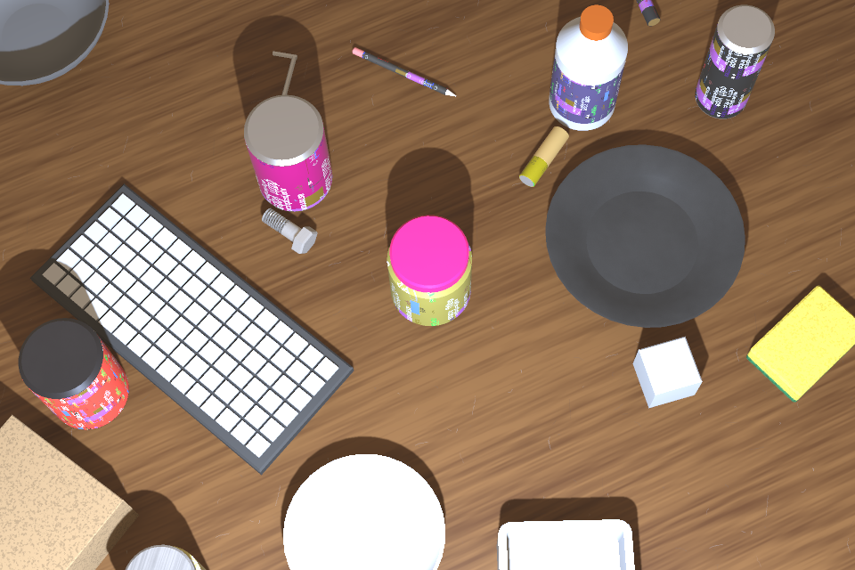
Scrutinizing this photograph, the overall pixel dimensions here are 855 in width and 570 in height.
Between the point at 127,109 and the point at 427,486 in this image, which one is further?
the point at 127,109

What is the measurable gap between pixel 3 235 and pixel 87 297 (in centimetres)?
12.0

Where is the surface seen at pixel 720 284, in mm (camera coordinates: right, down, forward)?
(278, 0, 1290)

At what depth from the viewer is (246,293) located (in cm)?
129.9

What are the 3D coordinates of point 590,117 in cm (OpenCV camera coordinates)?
(16.2, -16.6, 134.8)

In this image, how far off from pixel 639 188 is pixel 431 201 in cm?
20.6

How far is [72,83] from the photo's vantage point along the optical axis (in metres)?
1.40

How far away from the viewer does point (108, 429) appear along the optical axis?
1270 millimetres

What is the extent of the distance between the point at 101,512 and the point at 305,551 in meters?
0.18

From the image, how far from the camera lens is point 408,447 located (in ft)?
4.13

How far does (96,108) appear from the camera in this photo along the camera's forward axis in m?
1.39

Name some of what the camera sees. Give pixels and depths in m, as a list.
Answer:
- hex key (290, 69): 1.401 m
- sponge (804, 344): 1.263 m

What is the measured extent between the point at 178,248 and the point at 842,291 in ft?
2.11

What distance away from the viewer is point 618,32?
1276 mm

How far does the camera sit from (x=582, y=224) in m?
1.33

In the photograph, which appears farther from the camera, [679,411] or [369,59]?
[369,59]

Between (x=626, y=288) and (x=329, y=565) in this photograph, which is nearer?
(x=329, y=565)

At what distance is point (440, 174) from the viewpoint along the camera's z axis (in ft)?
4.46
